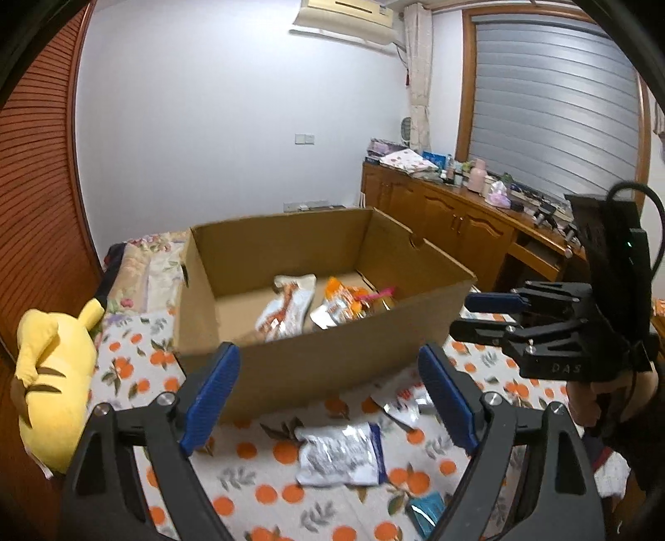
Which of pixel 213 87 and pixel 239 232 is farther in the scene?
pixel 213 87

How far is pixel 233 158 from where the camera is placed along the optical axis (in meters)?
1.749

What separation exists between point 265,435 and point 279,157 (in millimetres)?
2072

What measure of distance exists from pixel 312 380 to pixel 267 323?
133 millimetres

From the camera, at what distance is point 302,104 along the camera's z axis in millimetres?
1729

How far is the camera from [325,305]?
0.355 m

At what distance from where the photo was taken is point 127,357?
0.258 m

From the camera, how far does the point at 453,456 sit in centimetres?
19.6

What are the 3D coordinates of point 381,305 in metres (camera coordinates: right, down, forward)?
(0.073, 0.043, 0.362)

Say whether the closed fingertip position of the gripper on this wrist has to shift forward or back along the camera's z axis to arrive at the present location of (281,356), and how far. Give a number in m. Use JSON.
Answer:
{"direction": "forward", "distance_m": 0.054}

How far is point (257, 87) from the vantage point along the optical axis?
1501mm

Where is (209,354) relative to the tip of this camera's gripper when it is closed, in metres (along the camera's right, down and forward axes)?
(-0.083, 0.019, 0.025)

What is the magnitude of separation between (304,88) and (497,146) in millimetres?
1567

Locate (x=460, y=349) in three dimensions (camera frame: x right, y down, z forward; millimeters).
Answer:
(190, 107, 330)

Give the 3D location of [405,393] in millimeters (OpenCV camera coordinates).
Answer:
(85, 133, 259)

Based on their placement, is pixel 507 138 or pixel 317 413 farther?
pixel 507 138

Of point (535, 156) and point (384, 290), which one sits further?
point (535, 156)

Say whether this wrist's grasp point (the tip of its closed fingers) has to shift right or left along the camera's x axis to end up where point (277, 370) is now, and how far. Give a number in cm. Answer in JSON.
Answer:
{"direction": "left", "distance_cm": 4.3}

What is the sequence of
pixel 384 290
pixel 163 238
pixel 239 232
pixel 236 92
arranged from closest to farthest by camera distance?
pixel 239 232 < pixel 384 290 < pixel 163 238 < pixel 236 92

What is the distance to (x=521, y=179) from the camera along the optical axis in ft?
4.311

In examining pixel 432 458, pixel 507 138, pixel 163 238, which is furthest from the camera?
pixel 507 138

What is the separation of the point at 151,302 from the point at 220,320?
58.8cm

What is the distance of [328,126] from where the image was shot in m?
1.928

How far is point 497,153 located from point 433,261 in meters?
1.782

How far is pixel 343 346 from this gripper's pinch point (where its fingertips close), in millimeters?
84

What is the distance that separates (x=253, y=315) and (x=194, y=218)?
1.863m

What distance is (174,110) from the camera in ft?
4.301
